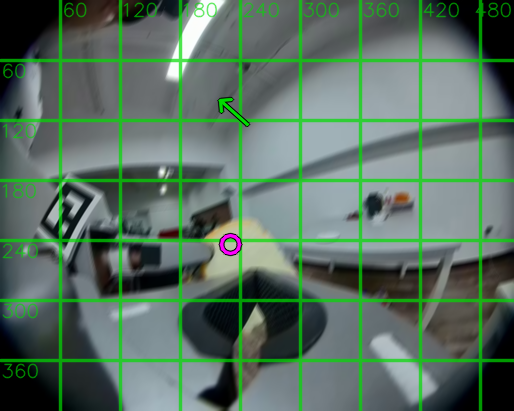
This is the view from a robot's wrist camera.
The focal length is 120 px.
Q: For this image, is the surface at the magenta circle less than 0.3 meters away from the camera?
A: yes
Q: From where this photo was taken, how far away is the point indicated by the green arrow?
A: about 1.85 meters
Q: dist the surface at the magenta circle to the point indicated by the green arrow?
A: about 2.76 meters
